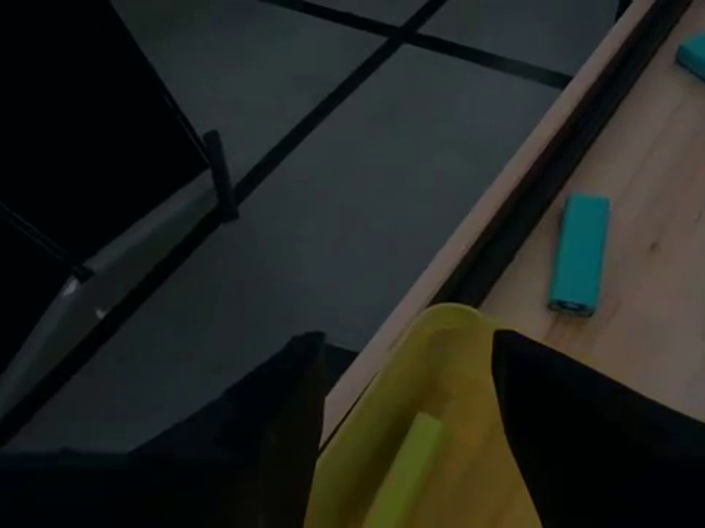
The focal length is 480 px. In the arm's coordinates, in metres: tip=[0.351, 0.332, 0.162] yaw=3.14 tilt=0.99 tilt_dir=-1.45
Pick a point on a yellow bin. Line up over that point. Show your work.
Yellow bin: pixel (431, 439)
Spot straight below the gripper: (446, 483)
Offset right in the image ~ -0.004 m
Offset up in the image ~ 0.016 m
Image right, in the arm's axes = (cos(yaw), sin(yaw)) = (cos(3.14), sin(3.14)) = (-1.000, 0.002)
Image up, in the arm's axes = (-sin(yaw), cos(yaw)) = (-0.002, -1.000)
Move = offset right * image right + offset up * image up = -0.004 * (-1.000, 0.002) + 0.016 * (-0.002, -1.000) = (0.004, -0.016) m
New position = tip + move = (0.351, 0.332) + (0.004, -0.016) = (0.355, 0.316) m
Distance to move = sqrt(0.004**2 + (-0.016)**2) = 0.016 m
Lined up before moving (within 0.02 m)? 0.016 < 0.02, so yes
